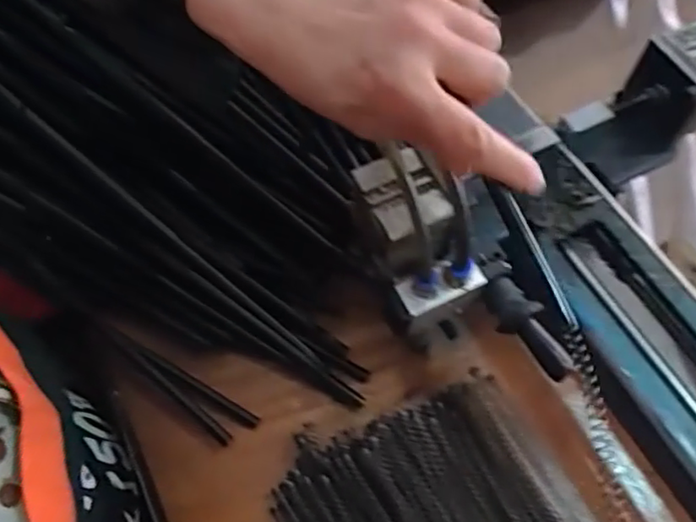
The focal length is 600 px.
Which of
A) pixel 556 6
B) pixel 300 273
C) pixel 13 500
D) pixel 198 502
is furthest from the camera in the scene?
pixel 556 6

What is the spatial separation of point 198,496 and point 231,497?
23 mm

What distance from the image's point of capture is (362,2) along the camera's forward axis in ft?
0.883

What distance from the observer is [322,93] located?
0.284m

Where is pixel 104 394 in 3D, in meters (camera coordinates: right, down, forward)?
(-0.189, 0.103, 0.465)

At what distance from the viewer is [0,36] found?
49.2cm

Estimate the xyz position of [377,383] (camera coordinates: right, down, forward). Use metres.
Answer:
(0.023, 0.093, 0.452)

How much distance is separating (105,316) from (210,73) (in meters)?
0.211

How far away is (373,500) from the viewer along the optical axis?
0.381 meters

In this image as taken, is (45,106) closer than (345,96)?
No

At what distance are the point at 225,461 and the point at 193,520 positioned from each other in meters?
0.043

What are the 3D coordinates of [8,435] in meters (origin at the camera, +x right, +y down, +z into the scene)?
(-0.150, 0.077, 0.266)

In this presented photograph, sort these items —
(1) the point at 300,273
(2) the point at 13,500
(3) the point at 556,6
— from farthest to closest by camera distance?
1. (3) the point at 556,6
2. (1) the point at 300,273
3. (2) the point at 13,500

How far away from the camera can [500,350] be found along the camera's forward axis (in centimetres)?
47.0

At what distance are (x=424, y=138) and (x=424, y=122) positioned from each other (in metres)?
0.010

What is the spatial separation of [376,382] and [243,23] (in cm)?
27.4

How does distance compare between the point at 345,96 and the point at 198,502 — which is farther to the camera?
the point at 198,502

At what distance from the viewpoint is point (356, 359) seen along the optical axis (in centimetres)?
46.2

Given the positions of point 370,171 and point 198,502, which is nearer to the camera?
point 370,171

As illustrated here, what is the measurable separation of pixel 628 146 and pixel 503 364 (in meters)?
0.184

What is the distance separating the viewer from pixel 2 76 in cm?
48.3

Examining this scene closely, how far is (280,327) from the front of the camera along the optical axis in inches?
17.76

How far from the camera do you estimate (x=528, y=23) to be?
635mm
